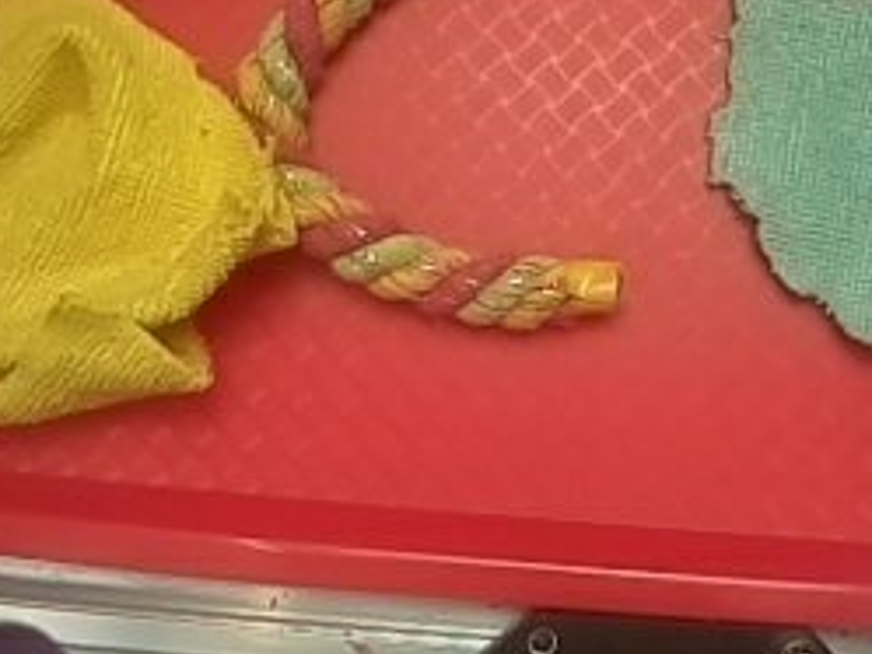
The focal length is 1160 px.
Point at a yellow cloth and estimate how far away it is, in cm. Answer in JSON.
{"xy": [110, 187], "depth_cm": 27.5}
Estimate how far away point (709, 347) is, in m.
0.288
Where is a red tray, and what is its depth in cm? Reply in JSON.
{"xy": [698, 456], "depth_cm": 28.6}
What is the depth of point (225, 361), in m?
0.290
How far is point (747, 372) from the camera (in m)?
0.287
